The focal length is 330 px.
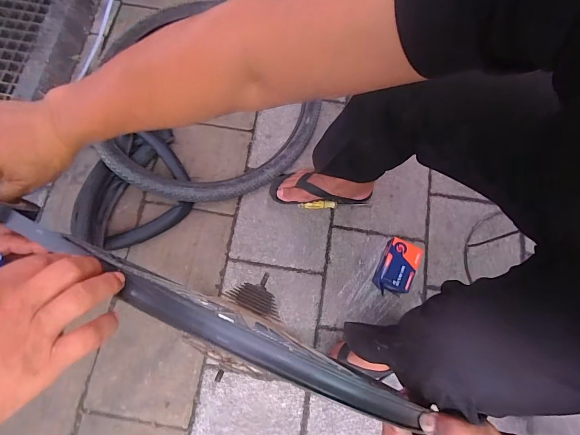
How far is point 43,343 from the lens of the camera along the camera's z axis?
0.210 meters

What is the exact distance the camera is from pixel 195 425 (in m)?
0.726

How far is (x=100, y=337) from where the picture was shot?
0.232 meters

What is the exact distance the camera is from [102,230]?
2.810ft

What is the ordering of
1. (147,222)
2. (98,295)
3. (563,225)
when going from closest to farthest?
1. (98,295)
2. (563,225)
3. (147,222)

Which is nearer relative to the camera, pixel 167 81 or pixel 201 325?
pixel 201 325

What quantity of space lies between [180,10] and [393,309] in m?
1.010

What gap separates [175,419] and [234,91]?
724mm

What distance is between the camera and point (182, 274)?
830 mm

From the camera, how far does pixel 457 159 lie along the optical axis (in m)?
0.458

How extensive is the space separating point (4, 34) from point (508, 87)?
1380mm

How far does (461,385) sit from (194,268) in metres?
0.663

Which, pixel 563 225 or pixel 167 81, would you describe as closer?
pixel 167 81

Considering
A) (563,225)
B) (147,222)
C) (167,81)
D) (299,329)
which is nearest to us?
(167,81)

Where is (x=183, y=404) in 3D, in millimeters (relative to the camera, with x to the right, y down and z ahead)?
(-233, 411, 721)

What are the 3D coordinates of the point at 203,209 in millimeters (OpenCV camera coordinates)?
(-227, -20, 858)

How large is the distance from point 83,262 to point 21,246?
134 mm

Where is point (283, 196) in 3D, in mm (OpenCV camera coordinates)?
(-17, -53, 816)

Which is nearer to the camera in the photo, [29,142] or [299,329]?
[29,142]

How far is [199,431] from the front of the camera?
718 mm

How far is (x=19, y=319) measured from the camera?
20.8 cm

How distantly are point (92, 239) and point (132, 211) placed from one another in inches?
4.71

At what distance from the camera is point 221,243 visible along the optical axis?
0.843m
